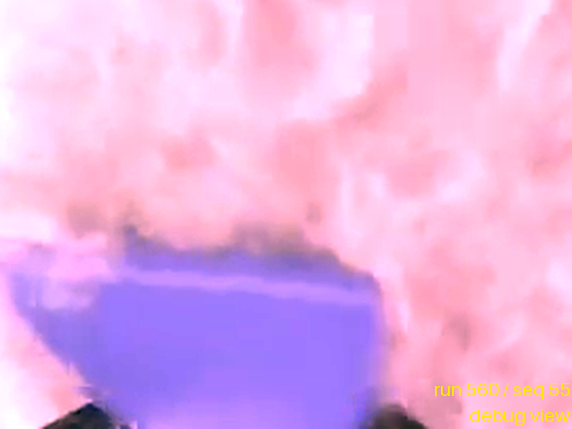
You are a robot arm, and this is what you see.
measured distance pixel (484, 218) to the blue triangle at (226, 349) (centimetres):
3.5
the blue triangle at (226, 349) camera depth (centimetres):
11.6
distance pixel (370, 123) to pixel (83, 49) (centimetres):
3.5
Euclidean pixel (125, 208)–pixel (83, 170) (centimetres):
0.7
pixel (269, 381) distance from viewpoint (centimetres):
11.8
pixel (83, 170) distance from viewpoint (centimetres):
11.4
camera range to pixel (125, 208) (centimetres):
11.6
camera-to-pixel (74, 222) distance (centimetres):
11.6
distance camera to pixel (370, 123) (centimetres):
11.4
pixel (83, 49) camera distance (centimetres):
11.1
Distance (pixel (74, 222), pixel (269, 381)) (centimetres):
3.1
